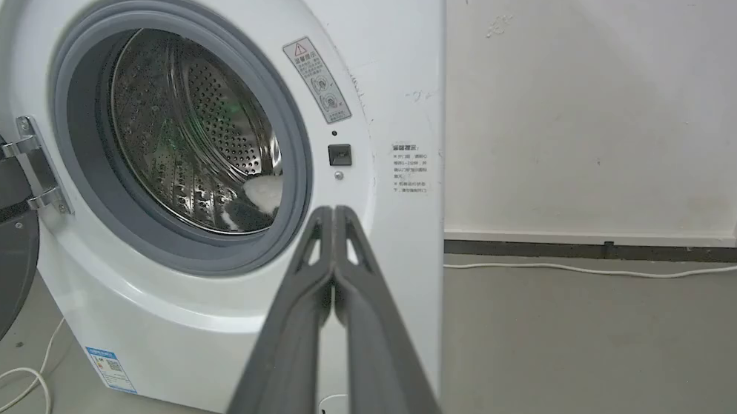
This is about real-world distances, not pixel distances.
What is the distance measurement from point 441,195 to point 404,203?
34mm

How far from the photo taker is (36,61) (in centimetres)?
36.5

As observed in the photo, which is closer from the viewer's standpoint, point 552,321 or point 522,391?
point 522,391

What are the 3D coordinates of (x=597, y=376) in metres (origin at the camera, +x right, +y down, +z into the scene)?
(0.392, 0.292, 0.667)

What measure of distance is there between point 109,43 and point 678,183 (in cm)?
105.3

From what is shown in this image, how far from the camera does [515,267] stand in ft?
3.057

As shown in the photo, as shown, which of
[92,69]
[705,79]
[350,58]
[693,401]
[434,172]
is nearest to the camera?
[350,58]

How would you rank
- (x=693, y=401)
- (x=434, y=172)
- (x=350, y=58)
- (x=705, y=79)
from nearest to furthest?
(x=350, y=58) < (x=434, y=172) < (x=693, y=401) < (x=705, y=79)

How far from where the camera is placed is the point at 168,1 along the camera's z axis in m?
0.314

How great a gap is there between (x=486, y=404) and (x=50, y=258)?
733 millimetres

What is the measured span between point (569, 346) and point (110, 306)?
80.2 centimetres

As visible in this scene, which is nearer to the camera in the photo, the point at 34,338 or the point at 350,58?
the point at 350,58

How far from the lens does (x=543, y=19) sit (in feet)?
2.400

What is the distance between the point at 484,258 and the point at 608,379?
1.211ft

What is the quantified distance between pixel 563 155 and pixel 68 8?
0.898 metres

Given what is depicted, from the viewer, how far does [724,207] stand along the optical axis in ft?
2.724

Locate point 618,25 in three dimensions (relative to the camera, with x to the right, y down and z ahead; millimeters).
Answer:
(470, -343, 714)

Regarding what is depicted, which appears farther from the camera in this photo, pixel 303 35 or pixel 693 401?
pixel 693 401

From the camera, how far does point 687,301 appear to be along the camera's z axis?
79.3 centimetres

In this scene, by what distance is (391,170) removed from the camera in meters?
0.333

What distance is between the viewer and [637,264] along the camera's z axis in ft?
2.931

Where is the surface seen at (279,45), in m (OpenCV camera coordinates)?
(-0.079, -0.146, 0.315)

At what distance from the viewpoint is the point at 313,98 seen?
13.12 inches
